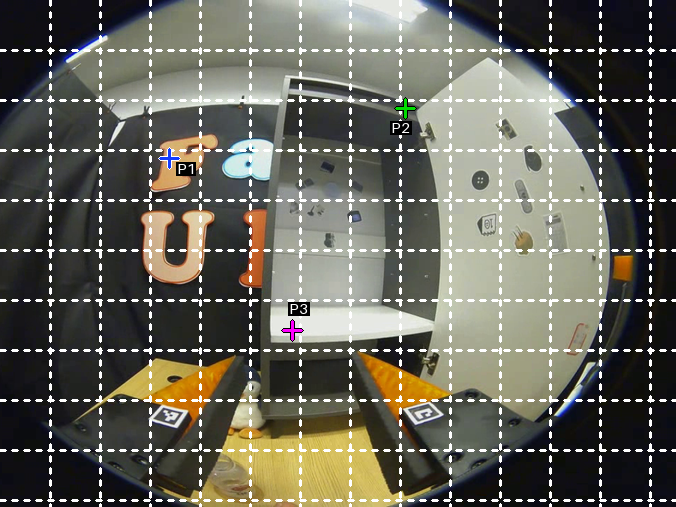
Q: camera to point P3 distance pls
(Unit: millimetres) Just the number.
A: 359
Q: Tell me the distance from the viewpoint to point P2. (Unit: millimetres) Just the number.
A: 476
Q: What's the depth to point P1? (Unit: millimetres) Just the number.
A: 652
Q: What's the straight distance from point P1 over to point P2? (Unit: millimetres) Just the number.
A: 908
